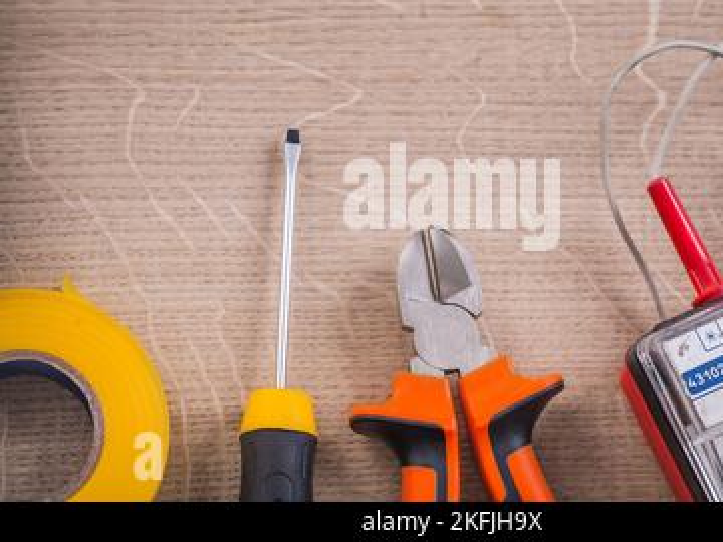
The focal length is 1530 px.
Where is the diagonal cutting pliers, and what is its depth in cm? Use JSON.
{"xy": [478, 386], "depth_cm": 42.7}
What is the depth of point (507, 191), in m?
0.465
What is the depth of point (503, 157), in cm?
46.7
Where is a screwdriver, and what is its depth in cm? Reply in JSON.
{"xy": [280, 406], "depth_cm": 42.3}
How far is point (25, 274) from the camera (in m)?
0.449
